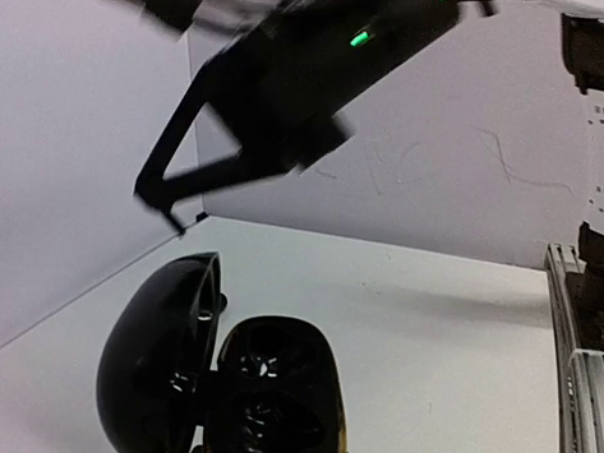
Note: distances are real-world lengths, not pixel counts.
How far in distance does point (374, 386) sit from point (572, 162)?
522 millimetres

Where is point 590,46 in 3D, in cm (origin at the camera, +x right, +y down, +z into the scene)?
(29.2, -18.0, 34.7)

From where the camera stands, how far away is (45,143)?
1.894ft

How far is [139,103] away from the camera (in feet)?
2.487

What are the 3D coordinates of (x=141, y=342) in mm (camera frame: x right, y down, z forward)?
(-31, 23, 79)

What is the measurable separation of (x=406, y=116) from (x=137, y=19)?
527 millimetres

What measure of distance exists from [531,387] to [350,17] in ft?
1.456

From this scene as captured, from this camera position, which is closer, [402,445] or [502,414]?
[402,445]

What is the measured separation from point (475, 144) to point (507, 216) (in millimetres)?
142

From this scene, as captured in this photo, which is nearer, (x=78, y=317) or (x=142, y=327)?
(x=142, y=327)

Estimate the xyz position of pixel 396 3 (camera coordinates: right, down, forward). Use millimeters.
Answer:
(52, -118, 207)

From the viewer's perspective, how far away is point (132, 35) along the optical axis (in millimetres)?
706

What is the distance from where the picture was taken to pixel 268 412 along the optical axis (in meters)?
0.076

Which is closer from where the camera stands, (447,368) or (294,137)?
(294,137)

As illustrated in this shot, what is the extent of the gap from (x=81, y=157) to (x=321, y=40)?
0.574m

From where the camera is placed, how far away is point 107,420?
7.8 centimetres

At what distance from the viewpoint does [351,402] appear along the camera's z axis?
1.438ft

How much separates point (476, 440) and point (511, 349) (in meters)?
0.169

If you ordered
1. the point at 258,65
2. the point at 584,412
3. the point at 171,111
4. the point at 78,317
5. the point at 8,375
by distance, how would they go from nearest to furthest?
the point at 258,65
the point at 584,412
the point at 8,375
the point at 78,317
the point at 171,111

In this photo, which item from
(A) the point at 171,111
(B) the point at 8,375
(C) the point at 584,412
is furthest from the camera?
(A) the point at 171,111

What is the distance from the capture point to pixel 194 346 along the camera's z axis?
3.29 inches

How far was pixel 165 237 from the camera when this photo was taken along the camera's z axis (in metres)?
0.885

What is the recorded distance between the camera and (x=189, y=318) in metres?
0.083
